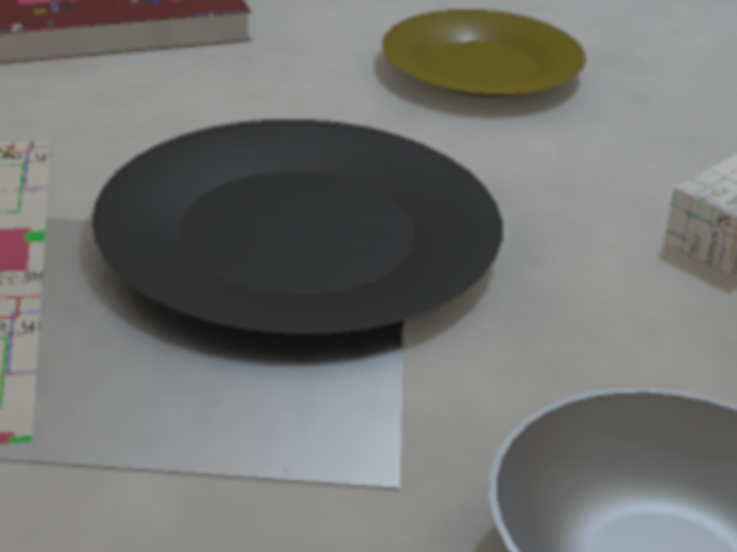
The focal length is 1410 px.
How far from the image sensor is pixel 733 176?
82.6cm

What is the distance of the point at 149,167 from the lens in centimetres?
84.8

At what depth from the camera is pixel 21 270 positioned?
2.529 feet

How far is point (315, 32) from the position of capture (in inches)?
41.74

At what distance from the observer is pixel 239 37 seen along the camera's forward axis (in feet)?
3.405

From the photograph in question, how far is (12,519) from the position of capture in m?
0.613

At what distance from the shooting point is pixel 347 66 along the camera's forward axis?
101.3 centimetres

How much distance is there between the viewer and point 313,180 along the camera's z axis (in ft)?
2.829
